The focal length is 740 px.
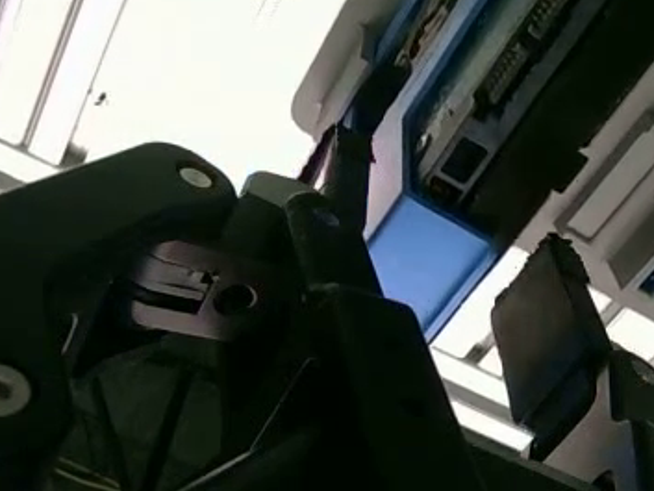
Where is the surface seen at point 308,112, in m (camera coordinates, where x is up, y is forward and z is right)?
(0.051, 0.283, -0.007)

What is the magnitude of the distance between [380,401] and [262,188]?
54 mm

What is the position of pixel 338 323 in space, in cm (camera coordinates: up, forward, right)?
(-0.9, 8.7, 0.1)

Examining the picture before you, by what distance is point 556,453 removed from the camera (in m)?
0.112

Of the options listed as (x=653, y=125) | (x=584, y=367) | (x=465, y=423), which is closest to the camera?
(x=584, y=367)

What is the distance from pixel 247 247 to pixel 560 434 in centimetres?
5.9

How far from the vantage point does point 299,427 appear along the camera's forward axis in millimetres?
83

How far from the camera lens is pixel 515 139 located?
0.127 metres

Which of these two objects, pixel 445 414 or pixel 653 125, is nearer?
pixel 445 414

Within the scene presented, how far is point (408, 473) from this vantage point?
0.069m

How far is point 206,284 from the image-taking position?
0.102m

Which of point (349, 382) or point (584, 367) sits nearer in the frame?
point (349, 382)

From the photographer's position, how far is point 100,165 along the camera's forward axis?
99 mm

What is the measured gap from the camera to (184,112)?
0.967 ft

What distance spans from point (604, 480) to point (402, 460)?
3.9 cm

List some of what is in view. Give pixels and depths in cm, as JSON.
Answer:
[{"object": "hard disk", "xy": [547, 30], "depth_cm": 11.8}]

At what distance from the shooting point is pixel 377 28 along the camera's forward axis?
267 millimetres

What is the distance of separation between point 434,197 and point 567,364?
0.124 feet
